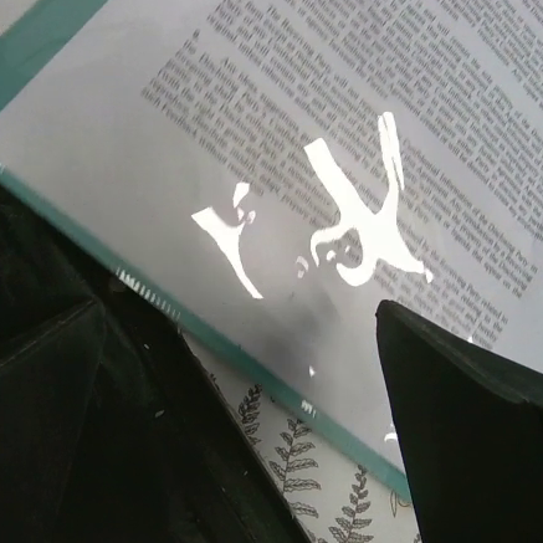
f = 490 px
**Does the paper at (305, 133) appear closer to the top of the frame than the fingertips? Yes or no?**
Yes.

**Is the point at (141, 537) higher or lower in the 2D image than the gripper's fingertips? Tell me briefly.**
In the 2D image, the point at (141, 537) appears lower than the gripper's fingertips.

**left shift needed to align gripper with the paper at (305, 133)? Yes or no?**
no

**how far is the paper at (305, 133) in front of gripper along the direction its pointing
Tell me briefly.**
2.4 inches.

